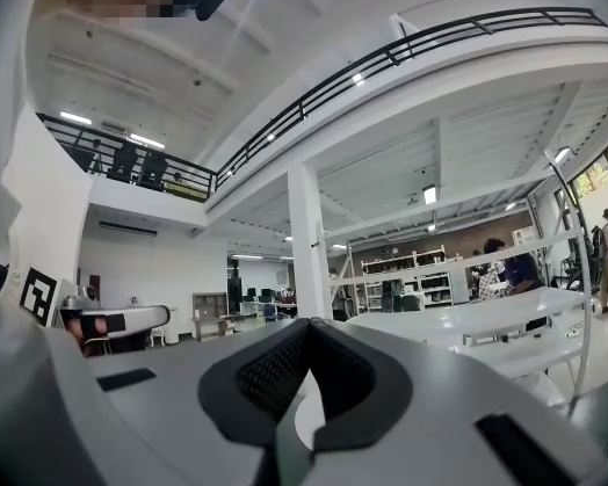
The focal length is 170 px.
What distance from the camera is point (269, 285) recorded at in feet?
19.128

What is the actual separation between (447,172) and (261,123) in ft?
13.168

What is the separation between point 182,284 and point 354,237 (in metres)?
4.156

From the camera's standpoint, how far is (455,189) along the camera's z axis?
270.2 cm

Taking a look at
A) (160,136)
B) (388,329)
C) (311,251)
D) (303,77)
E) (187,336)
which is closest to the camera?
(388,329)

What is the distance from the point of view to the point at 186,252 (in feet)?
13.100

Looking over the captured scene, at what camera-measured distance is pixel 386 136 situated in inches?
53.57

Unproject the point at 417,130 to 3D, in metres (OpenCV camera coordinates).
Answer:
(1.280, -1.263, 1.554)

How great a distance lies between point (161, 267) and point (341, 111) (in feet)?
15.194

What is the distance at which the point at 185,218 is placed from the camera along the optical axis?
306.8 cm

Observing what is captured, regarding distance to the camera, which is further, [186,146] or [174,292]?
[186,146]

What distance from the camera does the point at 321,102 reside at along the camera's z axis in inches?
75.66

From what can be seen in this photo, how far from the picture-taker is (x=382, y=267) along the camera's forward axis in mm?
5612

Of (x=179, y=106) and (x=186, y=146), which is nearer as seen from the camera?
(x=179, y=106)

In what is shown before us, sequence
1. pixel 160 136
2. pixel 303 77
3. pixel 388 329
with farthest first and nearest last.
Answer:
pixel 160 136
pixel 303 77
pixel 388 329

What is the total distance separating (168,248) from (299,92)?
4.660 meters

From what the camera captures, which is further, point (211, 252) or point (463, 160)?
point (211, 252)

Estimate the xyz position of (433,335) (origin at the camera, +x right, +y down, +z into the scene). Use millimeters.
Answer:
(859, 634, 947)

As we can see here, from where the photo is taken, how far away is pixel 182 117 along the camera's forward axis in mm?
3832

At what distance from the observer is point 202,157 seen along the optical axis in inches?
174.32

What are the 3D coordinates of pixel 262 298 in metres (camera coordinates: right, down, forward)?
(-1.311, 1.782, 5.430)

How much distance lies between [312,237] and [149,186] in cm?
358.7

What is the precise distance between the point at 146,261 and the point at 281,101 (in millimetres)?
4689
